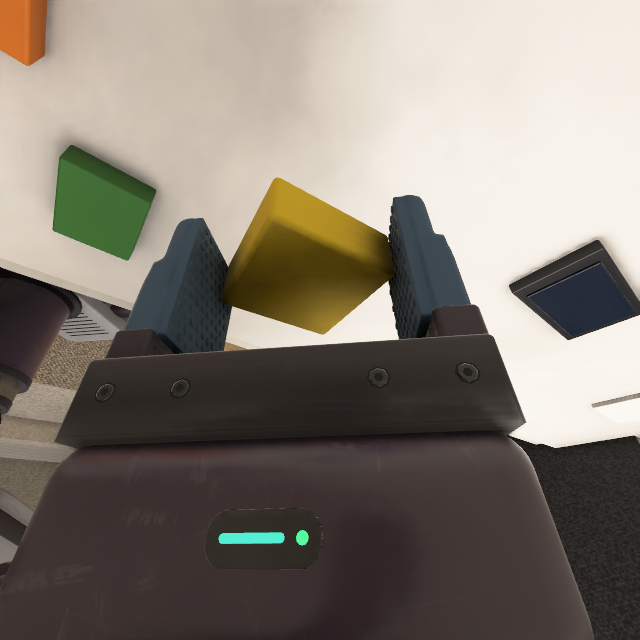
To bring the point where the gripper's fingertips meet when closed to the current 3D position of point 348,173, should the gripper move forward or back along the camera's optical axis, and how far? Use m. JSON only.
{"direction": "forward", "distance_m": 0.097}

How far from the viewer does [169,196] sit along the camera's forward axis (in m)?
0.238

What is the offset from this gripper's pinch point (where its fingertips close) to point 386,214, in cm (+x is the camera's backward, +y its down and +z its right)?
(-12.6, -5.6, 6.2)

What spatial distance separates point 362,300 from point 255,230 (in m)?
0.049

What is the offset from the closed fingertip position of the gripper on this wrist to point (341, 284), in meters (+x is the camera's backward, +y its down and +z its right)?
(0.013, 0.018, 0.015)

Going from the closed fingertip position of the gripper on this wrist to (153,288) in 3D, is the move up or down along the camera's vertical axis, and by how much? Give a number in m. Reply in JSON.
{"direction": "down", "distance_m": 0.021}

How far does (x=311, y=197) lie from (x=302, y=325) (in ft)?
0.180

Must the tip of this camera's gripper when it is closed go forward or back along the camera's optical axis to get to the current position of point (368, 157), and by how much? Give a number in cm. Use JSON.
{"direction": "forward", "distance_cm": 8.7}

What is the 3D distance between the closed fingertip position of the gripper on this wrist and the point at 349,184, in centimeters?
12.9

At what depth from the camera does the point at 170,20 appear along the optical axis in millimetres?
156

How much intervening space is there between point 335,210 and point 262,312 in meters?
0.050

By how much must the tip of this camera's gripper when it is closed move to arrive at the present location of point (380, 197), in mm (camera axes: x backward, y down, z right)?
(-113, -65, 54)

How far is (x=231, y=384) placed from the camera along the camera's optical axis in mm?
67

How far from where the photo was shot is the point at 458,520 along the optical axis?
48 mm

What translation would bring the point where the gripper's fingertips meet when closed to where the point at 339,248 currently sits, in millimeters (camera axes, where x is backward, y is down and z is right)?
(27, 7, 13)

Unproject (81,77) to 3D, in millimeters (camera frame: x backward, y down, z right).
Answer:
(-176, -139, -137)

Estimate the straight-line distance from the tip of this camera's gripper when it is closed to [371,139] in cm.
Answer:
12.5

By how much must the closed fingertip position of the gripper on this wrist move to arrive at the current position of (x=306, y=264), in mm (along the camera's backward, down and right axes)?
(22, 12, 2)

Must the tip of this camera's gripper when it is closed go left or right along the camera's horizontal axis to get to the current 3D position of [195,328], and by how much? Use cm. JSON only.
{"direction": "left", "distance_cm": 3.5}

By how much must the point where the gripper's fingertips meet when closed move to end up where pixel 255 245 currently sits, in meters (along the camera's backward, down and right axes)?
(0.028, 0.007, -0.014)
